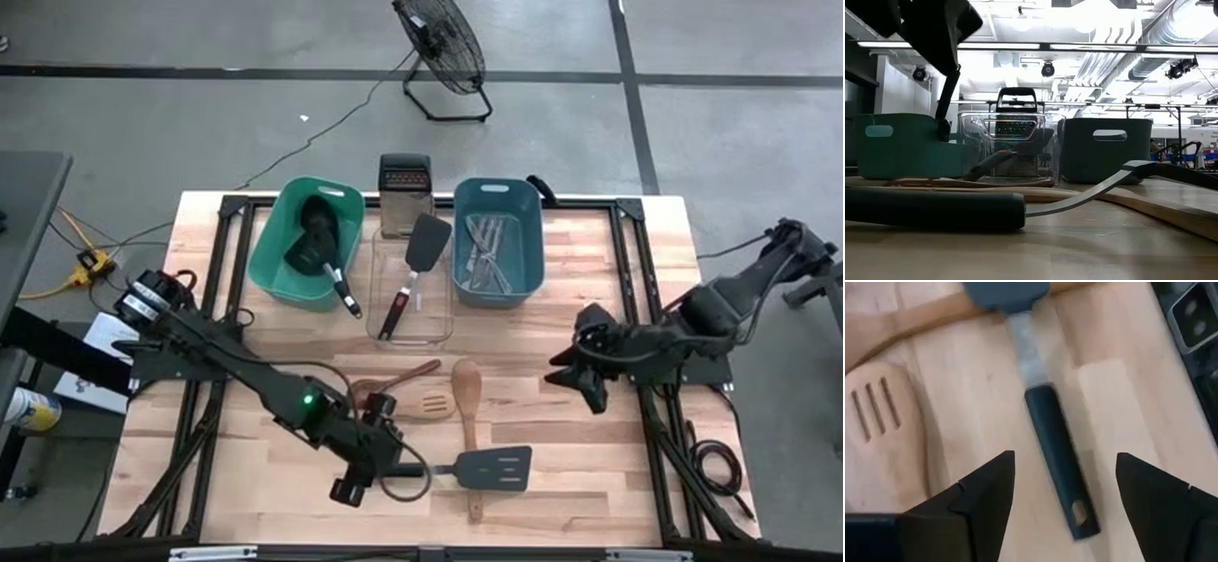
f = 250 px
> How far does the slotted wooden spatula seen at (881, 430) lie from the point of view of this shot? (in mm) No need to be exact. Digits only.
195
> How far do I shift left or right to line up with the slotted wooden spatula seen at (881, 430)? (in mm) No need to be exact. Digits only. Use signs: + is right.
-139
